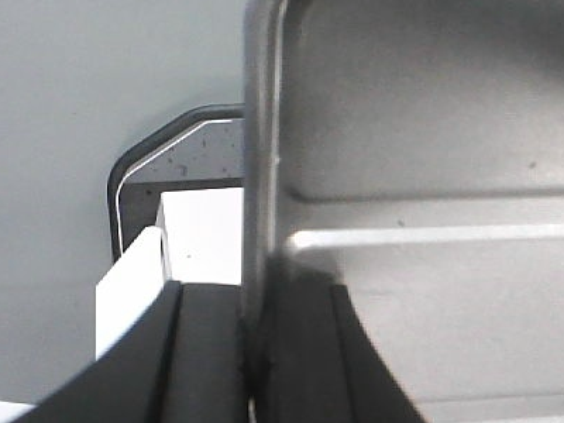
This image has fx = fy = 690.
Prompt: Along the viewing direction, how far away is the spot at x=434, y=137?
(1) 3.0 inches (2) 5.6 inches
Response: (2) 5.6 inches

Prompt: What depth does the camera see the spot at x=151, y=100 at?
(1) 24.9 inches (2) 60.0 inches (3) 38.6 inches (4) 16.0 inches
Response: (3) 38.6 inches

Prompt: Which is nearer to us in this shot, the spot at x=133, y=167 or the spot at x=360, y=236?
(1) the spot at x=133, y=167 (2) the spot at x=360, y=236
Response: (2) the spot at x=360, y=236

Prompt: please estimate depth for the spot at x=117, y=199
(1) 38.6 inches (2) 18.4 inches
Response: (1) 38.6 inches

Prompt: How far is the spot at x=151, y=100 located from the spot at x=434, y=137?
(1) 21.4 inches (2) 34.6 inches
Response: (2) 34.6 inches

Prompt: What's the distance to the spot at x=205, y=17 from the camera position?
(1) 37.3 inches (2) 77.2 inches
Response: (1) 37.3 inches

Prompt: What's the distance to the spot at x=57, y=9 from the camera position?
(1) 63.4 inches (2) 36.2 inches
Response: (2) 36.2 inches

